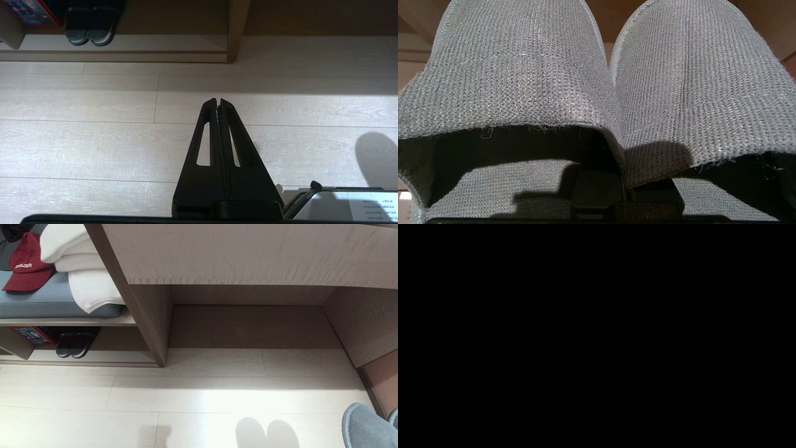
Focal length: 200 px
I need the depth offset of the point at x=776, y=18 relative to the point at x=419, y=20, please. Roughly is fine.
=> 10 cm
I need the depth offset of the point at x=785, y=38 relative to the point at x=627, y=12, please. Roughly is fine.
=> -19 cm
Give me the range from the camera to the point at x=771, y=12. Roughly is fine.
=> 72 cm
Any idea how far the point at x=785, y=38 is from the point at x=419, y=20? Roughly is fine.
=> 116 cm
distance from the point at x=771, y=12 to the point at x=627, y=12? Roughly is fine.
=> 52 cm
